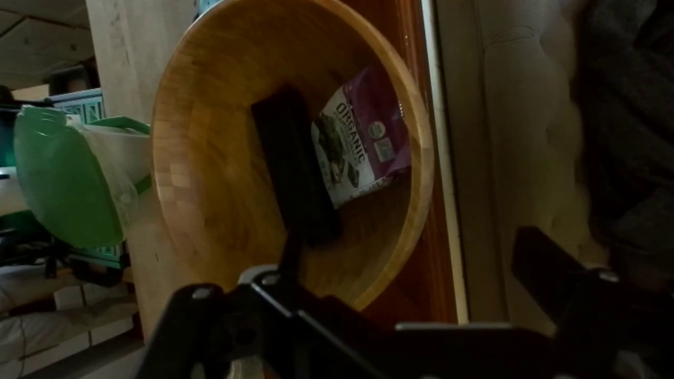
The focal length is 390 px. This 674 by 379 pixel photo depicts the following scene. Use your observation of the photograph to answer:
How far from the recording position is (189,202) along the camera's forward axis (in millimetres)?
384

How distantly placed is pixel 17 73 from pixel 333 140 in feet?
8.128

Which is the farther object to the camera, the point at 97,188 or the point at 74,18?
the point at 74,18

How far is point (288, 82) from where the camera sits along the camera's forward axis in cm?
37.9

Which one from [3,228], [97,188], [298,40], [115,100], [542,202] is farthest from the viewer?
[3,228]

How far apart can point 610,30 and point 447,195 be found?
413mm

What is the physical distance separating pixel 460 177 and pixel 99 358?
2940 mm

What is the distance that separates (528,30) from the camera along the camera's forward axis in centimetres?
65.1

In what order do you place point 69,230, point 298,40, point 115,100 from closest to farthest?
point 298,40 → point 69,230 → point 115,100

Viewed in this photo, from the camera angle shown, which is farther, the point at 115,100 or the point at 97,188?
the point at 115,100

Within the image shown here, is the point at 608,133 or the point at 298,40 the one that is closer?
the point at 298,40

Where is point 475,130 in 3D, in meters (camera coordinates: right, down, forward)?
(0.239, -0.107, 0.680)

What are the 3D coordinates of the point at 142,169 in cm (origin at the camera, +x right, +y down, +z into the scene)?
(-30.9, -3.4, 60.6)

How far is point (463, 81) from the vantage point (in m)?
0.680

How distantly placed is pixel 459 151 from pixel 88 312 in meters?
2.867

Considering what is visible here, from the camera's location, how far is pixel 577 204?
2.455ft

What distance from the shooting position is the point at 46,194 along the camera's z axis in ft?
1.965

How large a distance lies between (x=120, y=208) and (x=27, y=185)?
18.3 cm

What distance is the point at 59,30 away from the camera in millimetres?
1773

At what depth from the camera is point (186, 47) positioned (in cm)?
33.0

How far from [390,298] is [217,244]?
18.6 cm

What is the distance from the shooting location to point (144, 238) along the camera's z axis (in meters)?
0.898

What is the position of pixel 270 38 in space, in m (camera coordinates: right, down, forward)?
(-0.061, -0.137, 0.344)
